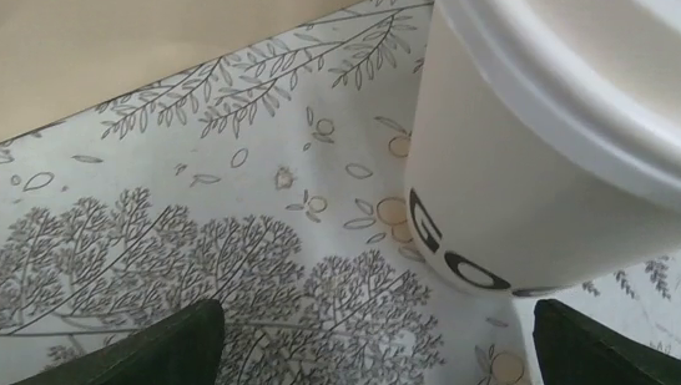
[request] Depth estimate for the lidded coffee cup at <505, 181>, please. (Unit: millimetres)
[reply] The depth is 93 mm.
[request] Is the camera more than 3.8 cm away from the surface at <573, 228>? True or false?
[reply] true
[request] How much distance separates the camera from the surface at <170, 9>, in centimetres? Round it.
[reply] Somewhere near 17 cm.
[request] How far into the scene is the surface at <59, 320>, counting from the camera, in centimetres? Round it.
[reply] Somewhere near 15 cm.
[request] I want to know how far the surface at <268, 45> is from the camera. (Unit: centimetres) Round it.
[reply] 20 cm.
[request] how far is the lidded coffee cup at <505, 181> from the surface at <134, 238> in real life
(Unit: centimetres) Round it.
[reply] Approximately 12 cm.
